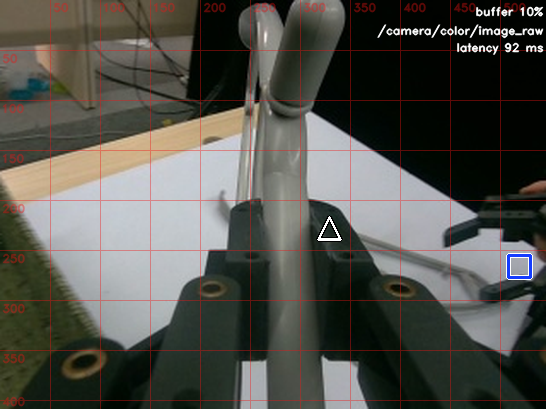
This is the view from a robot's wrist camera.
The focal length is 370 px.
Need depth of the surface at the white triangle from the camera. 93 millimeters
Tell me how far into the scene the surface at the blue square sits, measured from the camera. 570 millimeters
